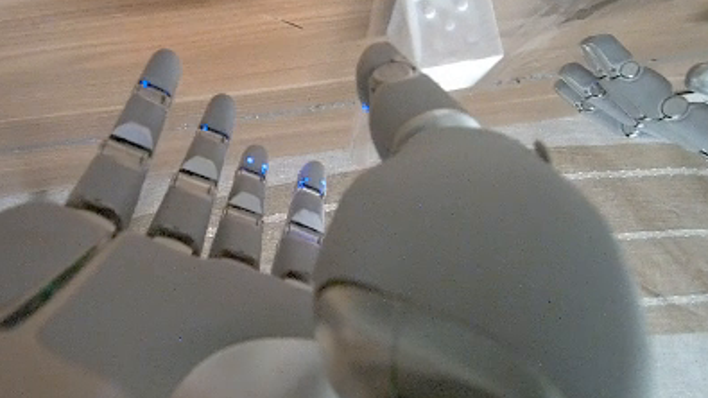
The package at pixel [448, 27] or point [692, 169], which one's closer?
the package at pixel [448, 27]
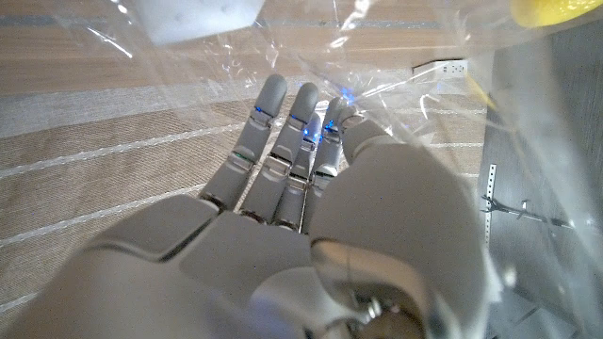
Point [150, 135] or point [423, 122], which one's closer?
point [150, 135]
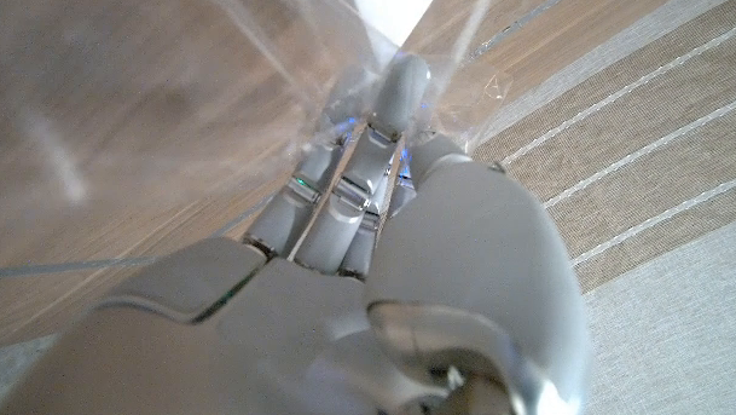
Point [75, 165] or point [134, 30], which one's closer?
point [134, 30]
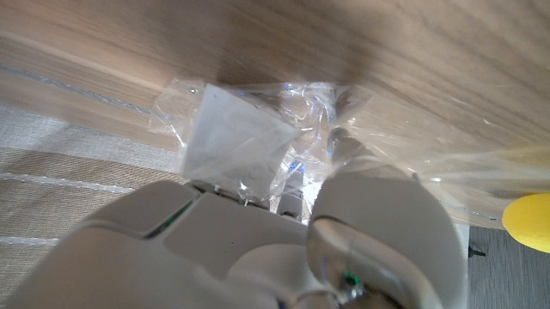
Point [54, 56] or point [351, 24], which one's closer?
point [351, 24]
